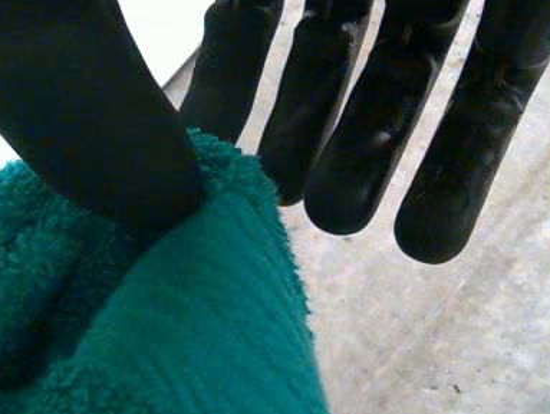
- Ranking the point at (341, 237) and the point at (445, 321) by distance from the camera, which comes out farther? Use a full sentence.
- Ranking the point at (341, 237) and the point at (445, 321) by depth, the farther comes out as the point at (341, 237).
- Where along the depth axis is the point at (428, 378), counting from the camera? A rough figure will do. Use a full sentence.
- In this image, the depth of the point at (428, 378) is roughly 597 mm.
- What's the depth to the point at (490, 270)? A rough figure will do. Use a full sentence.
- In this image, the depth of the point at (490, 270) is roughly 624 mm.
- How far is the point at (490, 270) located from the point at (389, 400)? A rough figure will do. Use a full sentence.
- A string stretched from the point at (490, 270) to the point at (389, 400) would measure 180 mm.
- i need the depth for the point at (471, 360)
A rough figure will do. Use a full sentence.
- The range from the camera to the point at (471, 360) is 589 mm.
